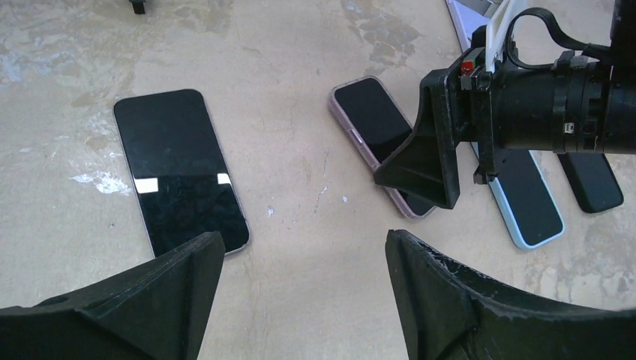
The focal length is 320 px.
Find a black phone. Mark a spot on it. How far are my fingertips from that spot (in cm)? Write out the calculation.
Where the fingertips would meet: at (305, 237), depth ≈ 14.8 cm
Black phone: at (188, 202), depth ≈ 24.8 cm
Ahead = object depth − fingertip depth = 24.8 − 14.8 = 10.0 cm
Right of the fingertips ≈ -9.6 cm
Down from the fingertips ≈ -1.0 cm
Total distance = √(ahead² + right² + down²) = √(10.0² + (-9.6)² + (-1.0)²) = 13.9 cm
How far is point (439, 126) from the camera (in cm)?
20.7
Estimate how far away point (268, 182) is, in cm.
28.2
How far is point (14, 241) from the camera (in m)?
0.214
